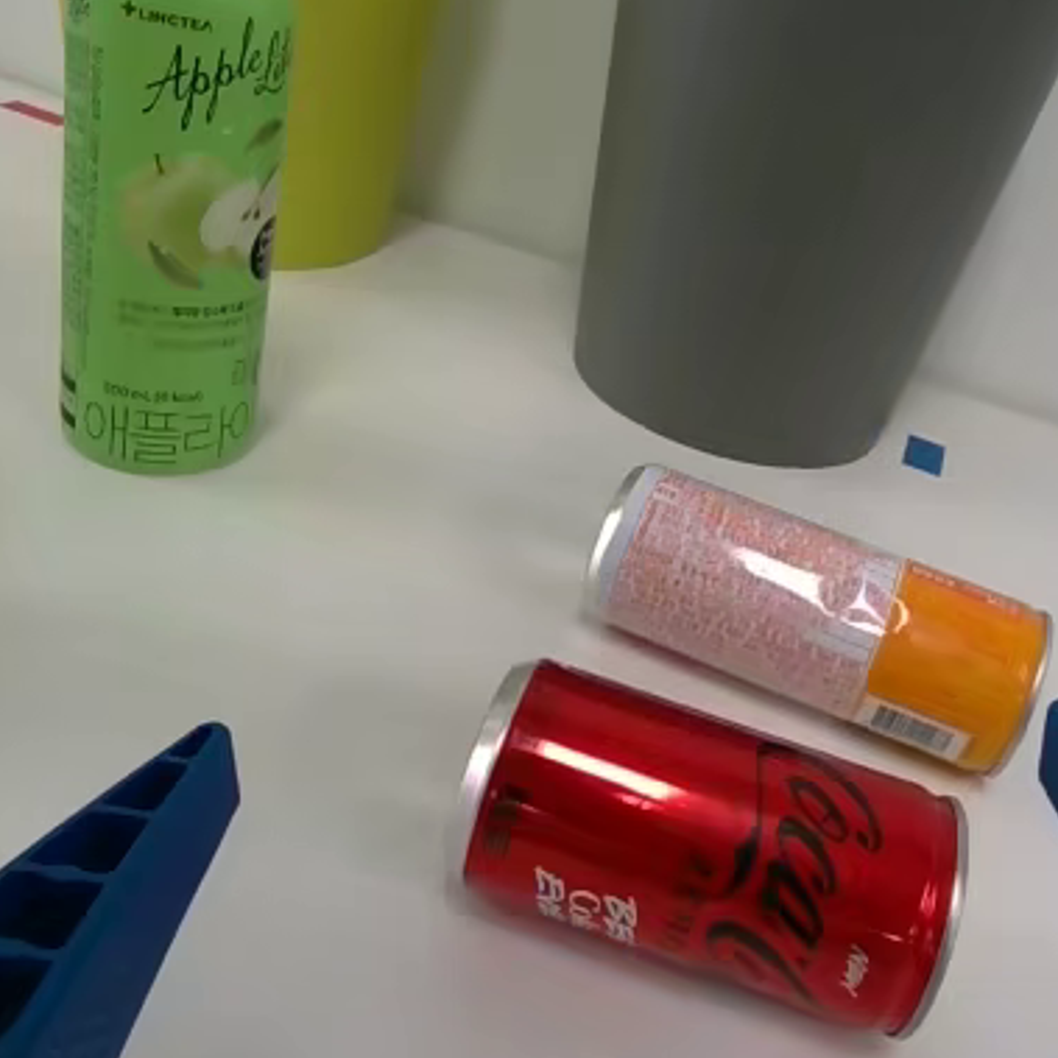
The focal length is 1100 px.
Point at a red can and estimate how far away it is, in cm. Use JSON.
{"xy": [713, 844], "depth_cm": 22.3}
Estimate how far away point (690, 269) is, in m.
0.446
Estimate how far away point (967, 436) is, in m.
0.563
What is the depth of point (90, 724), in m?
0.269
